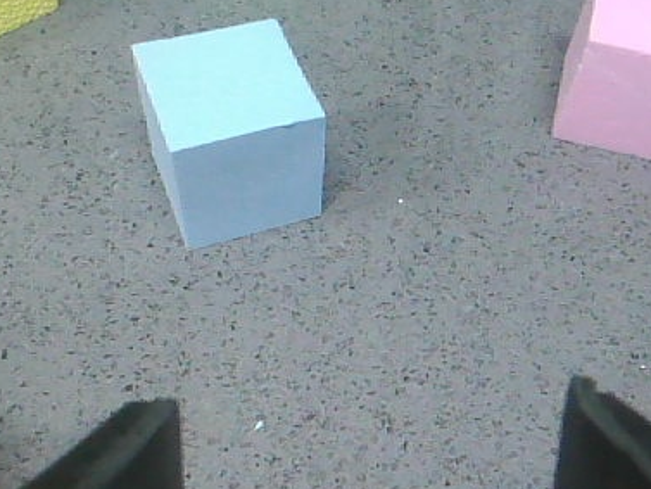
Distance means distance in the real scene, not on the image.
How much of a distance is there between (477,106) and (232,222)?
142 millimetres

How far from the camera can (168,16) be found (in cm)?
44.3

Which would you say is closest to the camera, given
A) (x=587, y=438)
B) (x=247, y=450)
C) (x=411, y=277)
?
(x=587, y=438)

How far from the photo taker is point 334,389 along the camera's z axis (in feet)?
1.045

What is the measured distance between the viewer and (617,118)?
15.05 inches

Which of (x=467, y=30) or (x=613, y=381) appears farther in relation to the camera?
(x=467, y=30)

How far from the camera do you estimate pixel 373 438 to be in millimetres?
307

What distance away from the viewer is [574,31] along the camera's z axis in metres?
0.413

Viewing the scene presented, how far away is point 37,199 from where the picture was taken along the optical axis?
1.206ft

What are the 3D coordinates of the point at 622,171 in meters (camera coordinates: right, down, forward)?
(0.139, -0.034, 0.391)

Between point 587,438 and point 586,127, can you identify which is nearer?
point 587,438

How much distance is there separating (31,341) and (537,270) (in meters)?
0.204

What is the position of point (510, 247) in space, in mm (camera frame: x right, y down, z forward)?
(80, 1, 362)

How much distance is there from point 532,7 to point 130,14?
8.42 inches

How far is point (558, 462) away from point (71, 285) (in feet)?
0.865

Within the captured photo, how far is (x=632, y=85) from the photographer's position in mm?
366

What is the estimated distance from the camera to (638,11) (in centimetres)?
36.7

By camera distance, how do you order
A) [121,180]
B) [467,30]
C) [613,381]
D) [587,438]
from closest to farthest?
[587,438], [613,381], [121,180], [467,30]

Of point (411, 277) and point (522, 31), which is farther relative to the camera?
point (522, 31)

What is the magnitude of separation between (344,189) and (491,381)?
0.110 meters

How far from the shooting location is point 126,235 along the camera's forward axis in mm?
358

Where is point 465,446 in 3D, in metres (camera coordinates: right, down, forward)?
(0.051, 0.074, 0.307)

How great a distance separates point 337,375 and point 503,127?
15.8 cm
